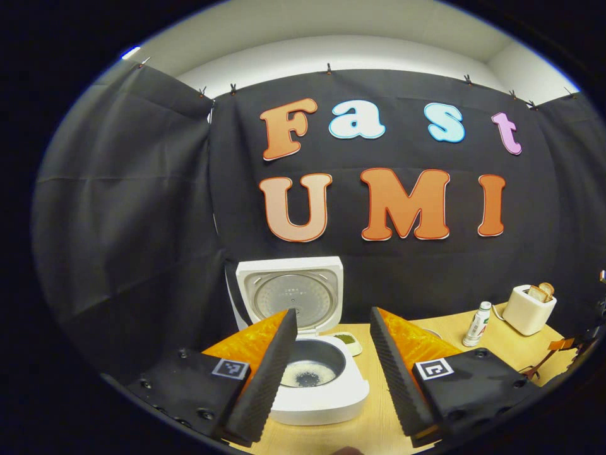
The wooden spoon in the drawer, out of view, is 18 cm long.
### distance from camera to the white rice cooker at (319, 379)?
~39.9 cm.

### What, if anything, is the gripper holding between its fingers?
The gripper doesn't appear to be holding anything, as its fingers are apart.

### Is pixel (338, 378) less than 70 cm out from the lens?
Yes.

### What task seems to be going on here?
The gripper seems to be working at a rice cooker, perhaps to close it or handle what's inside.

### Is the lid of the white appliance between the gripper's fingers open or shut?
Open

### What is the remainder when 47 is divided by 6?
The remainder is 5, because 6 times 7 is 42.

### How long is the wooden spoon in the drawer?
The wooden spoon in the drawer is 18 cm long.

